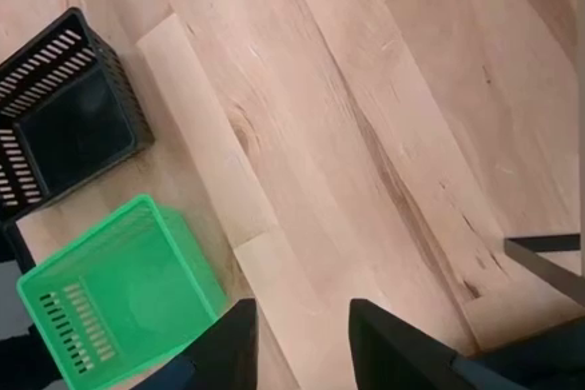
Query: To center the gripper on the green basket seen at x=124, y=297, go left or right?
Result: left
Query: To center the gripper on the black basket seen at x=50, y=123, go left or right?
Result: left
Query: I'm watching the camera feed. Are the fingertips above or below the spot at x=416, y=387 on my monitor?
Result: above
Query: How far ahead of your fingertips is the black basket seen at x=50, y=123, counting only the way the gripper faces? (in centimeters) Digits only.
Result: 30.7
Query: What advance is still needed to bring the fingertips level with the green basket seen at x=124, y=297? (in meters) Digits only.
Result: 0.251
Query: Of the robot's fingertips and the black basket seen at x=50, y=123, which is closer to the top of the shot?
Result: the black basket seen at x=50, y=123
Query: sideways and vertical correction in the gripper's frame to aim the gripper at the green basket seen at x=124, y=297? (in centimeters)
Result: left 14.1; down 12.9
